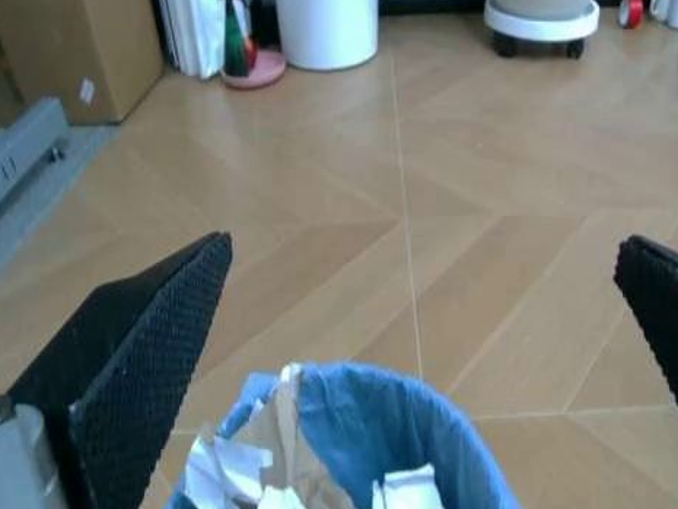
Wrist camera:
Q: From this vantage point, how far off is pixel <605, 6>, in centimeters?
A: I'd say 192.8 cm.
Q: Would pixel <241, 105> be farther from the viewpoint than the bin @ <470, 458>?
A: yes
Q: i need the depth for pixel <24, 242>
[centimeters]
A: That's 105.6 cm.
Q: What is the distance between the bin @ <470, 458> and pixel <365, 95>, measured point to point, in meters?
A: 1.187 m or so.
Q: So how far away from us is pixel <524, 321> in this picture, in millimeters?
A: About 785 mm.
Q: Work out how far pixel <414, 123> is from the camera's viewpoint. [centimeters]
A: Depth: 129.7 cm.
